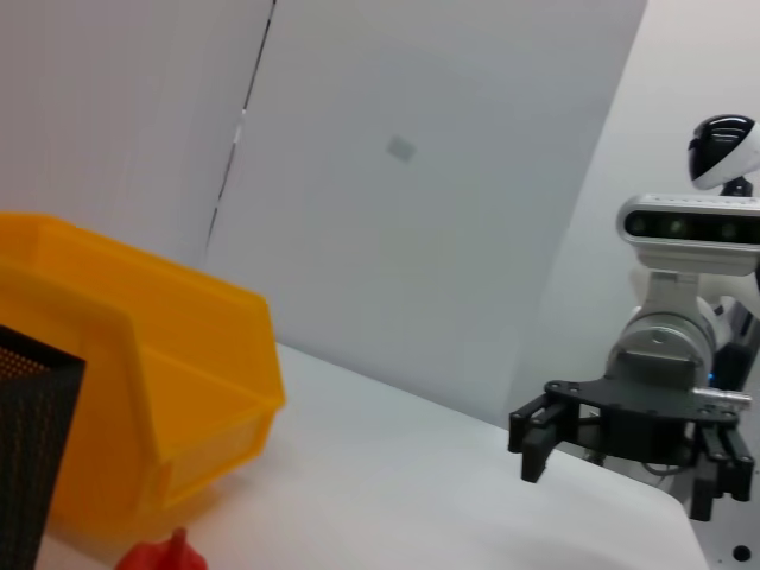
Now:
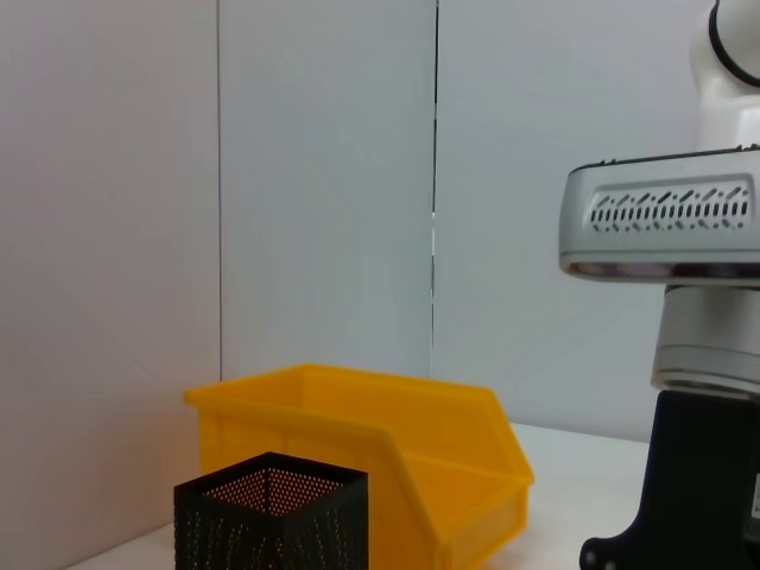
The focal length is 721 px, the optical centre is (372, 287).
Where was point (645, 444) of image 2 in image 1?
[394, 389]
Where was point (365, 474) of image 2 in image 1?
[82, 362]
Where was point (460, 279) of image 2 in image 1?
[257, 178]
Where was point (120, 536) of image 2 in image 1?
out of view
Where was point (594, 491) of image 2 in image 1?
[337, 425]
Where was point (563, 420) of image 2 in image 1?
[323, 350]
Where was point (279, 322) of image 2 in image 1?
[26, 159]
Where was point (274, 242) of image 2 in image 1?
[43, 59]
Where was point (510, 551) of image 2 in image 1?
[236, 475]
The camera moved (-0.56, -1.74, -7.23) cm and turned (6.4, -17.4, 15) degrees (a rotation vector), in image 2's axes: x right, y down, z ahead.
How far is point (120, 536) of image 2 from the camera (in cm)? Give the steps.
In image 1: out of view, so can't triangulate
Depth ≈ 54.6 cm
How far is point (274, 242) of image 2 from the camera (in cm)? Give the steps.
In image 1: (43, 59)
Lens distortion: small
Corrected for the turn = (43, 59) rotated by (-6.4, 17.4, -15) degrees = (253, 216)
Disparity in y = 216 - 242 = -26 px
Pixels from centre = 216 - 287 = -71 px
Depth = (focal length * move down - pixels from centre * move ahead) / disparity = (721 * (-1.74) - (-71) * (-7.23)) / (-26) = (-1254.54 - 513.33) / (-26) = -1767.87 / (-26) = 68.0 cm
